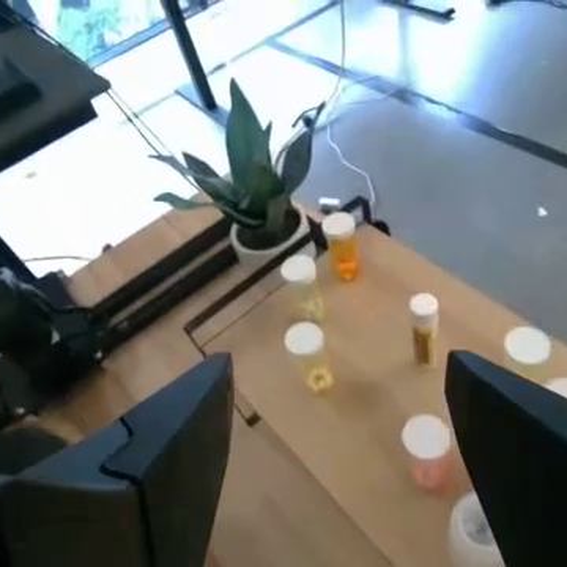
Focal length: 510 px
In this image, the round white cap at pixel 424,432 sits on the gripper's right.
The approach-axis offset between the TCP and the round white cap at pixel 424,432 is 15 cm.
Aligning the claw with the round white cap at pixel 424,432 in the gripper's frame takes 6 cm to the right and 12 cm down.
